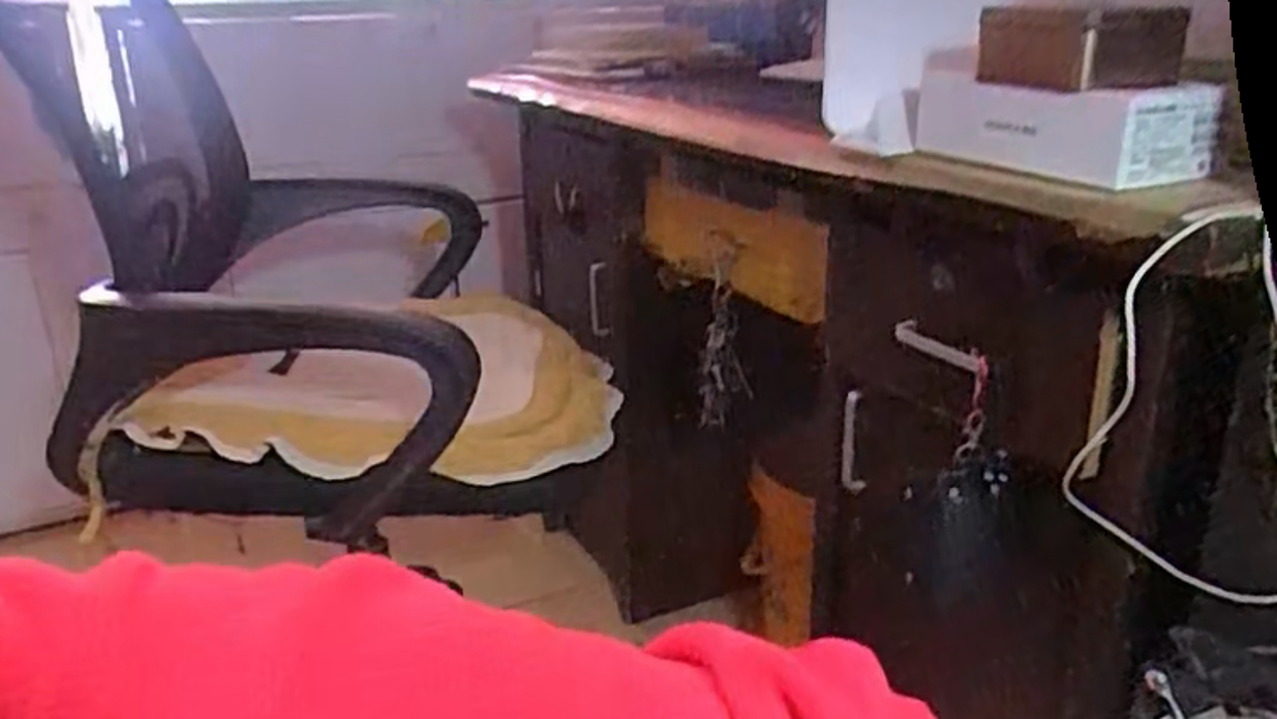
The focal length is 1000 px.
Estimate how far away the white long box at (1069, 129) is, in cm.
66.1
